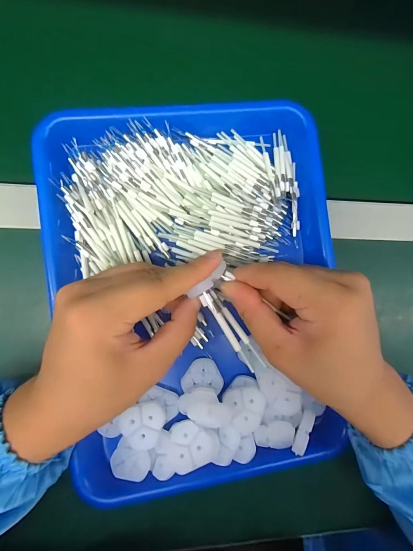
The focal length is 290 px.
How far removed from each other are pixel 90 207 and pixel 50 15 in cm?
95.4

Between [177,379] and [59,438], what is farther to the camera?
[177,379]

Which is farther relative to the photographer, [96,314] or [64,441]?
[64,441]

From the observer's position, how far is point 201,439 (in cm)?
24.9

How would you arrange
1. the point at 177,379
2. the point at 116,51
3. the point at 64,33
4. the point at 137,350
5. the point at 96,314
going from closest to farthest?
the point at 96,314 < the point at 137,350 < the point at 177,379 < the point at 64,33 < the point at 116,51

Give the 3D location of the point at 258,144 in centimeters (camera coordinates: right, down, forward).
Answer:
(5.2, -13.0, 27.8)

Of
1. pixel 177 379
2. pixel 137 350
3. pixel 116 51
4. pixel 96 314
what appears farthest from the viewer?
pixel 116 51

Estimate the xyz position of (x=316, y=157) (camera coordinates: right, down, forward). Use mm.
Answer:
(106, -113, 265)

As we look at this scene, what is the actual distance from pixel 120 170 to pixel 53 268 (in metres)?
0.100

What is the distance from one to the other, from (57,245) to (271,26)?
30.19 inches

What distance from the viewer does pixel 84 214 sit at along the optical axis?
0.249m

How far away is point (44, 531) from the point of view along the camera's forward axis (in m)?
0.291

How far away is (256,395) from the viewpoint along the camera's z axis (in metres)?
0.254

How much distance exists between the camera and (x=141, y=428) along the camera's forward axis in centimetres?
25.1

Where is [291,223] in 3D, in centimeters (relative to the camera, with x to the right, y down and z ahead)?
(8.6, -5.3, 28.2)

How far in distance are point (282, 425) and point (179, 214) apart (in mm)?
209

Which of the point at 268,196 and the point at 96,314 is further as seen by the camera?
the point at 268,196

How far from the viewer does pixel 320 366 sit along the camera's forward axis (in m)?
0.184

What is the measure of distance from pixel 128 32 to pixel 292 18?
57.3 centimetres

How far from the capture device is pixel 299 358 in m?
0.189

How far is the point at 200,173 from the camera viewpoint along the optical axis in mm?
263

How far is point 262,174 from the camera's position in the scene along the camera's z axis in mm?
272

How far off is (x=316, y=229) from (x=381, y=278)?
0.109 meters
